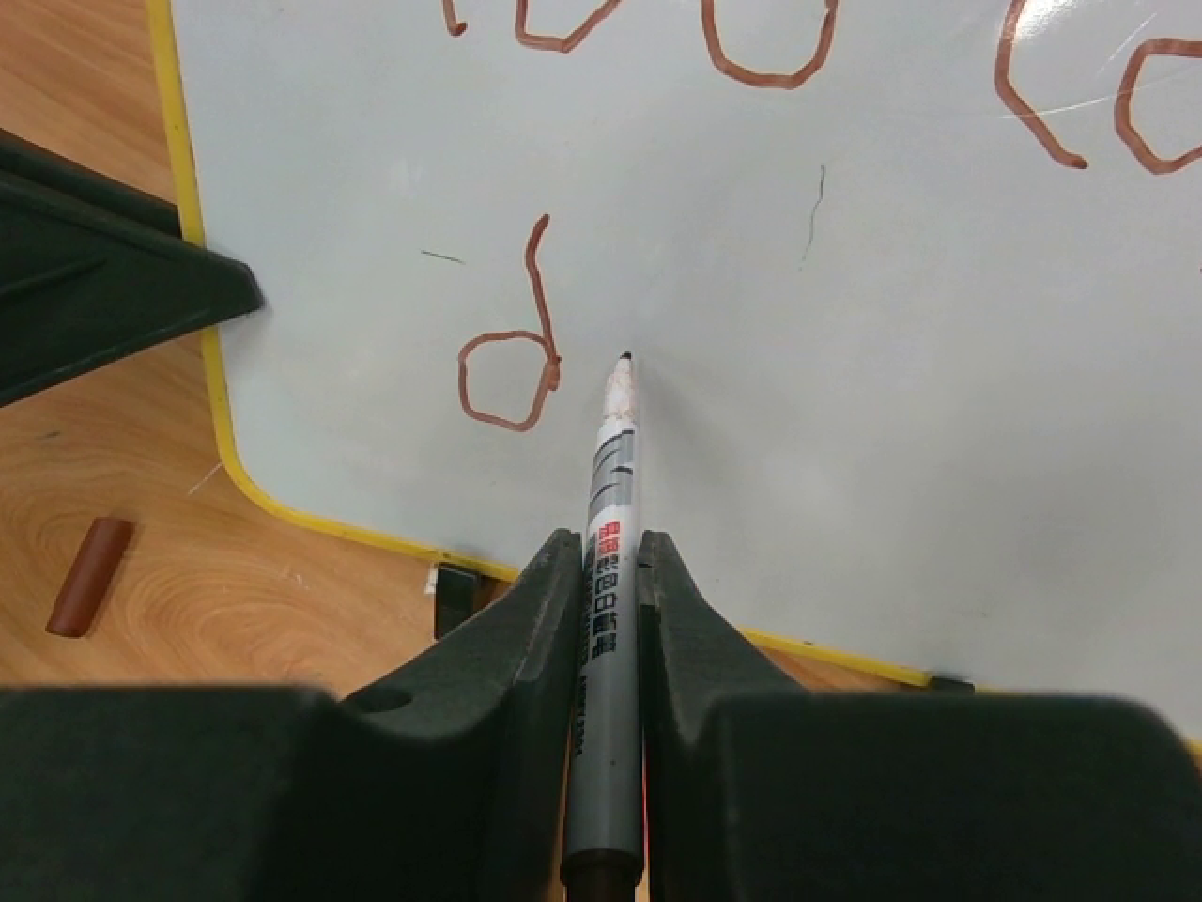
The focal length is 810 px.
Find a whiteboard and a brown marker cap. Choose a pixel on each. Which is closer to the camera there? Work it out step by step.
Whiteboard: at (1048, 461), depth ~ 20.8 cm
Brown marker cap: at (92, 572), depth ~ 27.7 cm
Comparison: 20.8 < 27.7
Closer to the camera: whiteboard
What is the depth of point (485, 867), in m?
0.062
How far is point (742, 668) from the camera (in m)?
0.086
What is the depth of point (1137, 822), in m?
0.031
